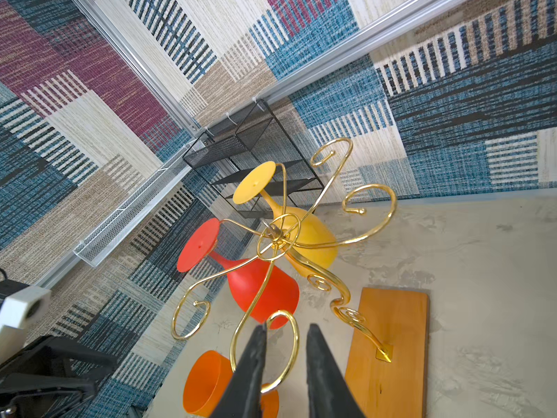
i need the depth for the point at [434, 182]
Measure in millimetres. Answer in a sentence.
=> It's roughly 552mm from the lens.
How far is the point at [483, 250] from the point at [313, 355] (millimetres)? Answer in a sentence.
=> The distance is about 495mm.
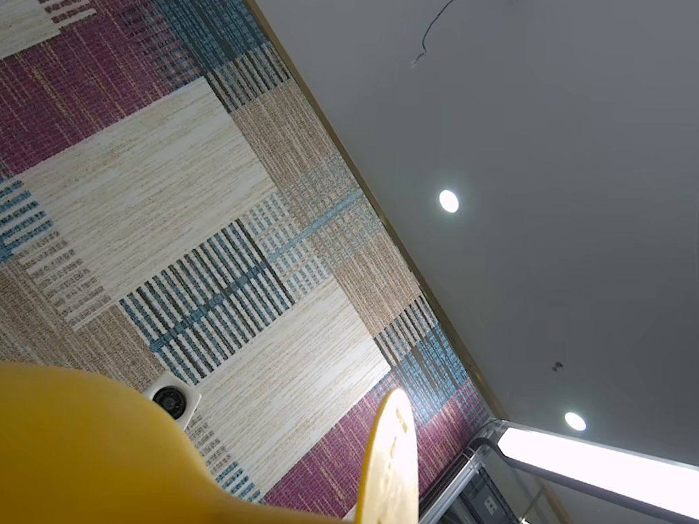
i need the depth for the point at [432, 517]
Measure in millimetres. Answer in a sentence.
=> It's roughly 806mm from the lens.
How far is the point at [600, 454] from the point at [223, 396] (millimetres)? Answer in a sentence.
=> The distance is about 592mm.
